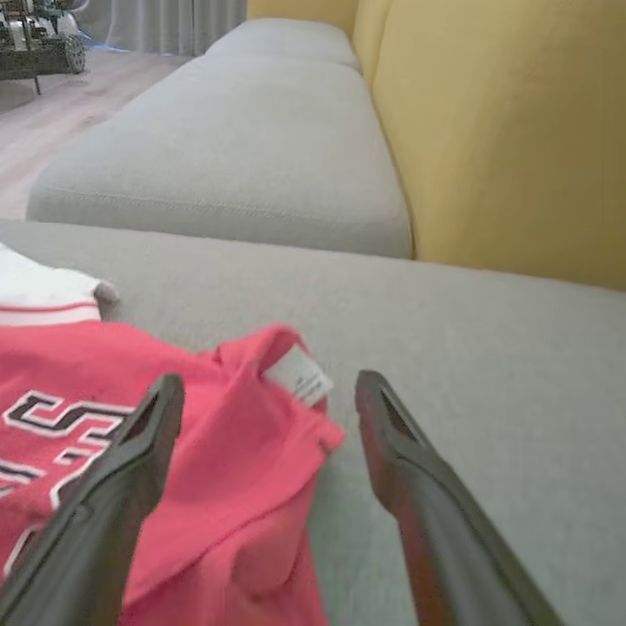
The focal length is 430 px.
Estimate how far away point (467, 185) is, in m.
0.496
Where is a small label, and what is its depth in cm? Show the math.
Pixel: (297, 376)
Opposite edges: (279, 359), (324, 401)
Apparent size = sqrt((324 - 279)^2 + (401 - 359)^2) = 62 px
Actual size: about 3.3 cm
Distance from the camera = focal length * actual size / apparent size = 430 * 3.3 / 62 = 22.9 cm
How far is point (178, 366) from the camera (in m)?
0.232
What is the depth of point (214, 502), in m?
0.166
